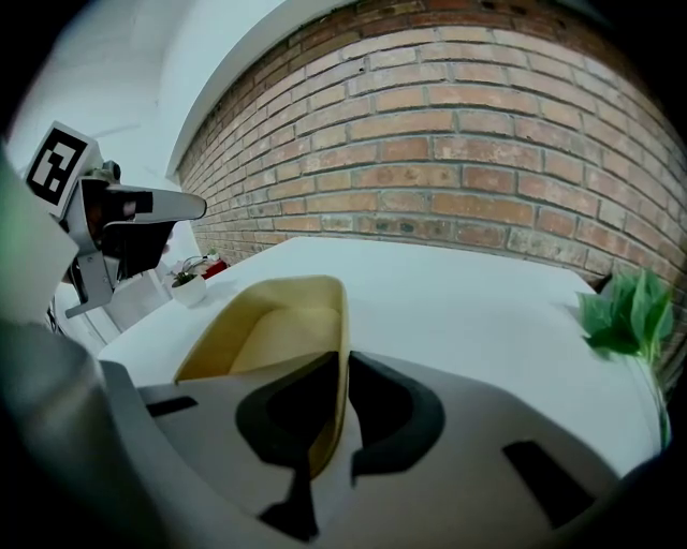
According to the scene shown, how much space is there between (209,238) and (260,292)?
1.362 meters

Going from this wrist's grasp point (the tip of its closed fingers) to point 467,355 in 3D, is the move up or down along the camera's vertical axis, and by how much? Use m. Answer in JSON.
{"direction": "down", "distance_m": 0.021}

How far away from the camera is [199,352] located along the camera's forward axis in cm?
11.3

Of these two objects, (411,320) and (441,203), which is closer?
(411,320)

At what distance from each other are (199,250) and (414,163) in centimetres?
208.2

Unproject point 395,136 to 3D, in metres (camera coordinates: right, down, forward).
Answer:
(0.113, -0.289, 0.275)

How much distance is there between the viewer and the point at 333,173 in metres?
0.384

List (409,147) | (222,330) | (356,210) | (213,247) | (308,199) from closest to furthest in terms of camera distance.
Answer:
1. (222,330)
2. (409,147)
3. (356,210)
4. (308,199)
5. (213,247)

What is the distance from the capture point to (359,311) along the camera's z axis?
0.188 metres

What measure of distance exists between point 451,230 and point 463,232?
0.026 metres

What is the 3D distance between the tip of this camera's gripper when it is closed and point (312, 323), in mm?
57

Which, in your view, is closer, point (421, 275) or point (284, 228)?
point (421, 275)

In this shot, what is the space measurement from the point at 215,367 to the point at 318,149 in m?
0.495

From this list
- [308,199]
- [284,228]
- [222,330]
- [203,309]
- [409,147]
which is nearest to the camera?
[222,330]

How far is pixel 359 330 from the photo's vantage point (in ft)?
0.531

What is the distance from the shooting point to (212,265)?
1.017 m

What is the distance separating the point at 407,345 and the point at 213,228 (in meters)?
1.330

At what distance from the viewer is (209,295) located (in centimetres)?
23.9

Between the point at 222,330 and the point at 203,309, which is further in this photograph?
the point at 203,309

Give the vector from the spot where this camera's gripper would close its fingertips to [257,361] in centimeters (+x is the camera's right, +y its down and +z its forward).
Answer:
(-7.7, 3.6, 3.1)

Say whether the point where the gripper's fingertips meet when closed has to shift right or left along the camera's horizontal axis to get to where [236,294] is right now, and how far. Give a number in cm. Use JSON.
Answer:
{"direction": "left", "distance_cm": 16.8}

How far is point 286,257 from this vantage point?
362mm

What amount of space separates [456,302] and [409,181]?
0.269 meters

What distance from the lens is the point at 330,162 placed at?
374 mm

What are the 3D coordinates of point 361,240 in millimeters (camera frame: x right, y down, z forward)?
(49, -83, 418)

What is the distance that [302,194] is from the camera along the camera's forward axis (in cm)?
46.3

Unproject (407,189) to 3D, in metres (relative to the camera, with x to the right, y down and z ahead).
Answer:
(0.142, -0.182, 0.318)
